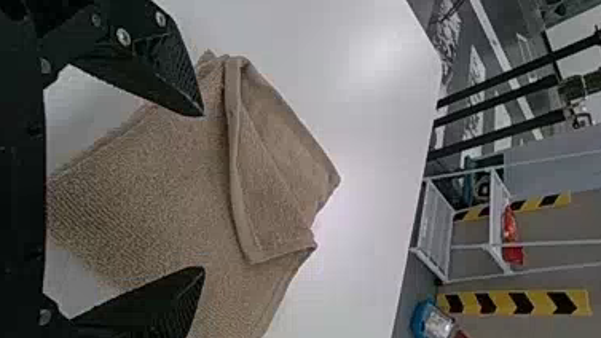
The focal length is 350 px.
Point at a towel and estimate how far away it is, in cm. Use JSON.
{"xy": [192, 192], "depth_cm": 26.6}
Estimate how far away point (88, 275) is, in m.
0.220
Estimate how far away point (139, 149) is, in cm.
24.4
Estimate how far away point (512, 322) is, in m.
1.976
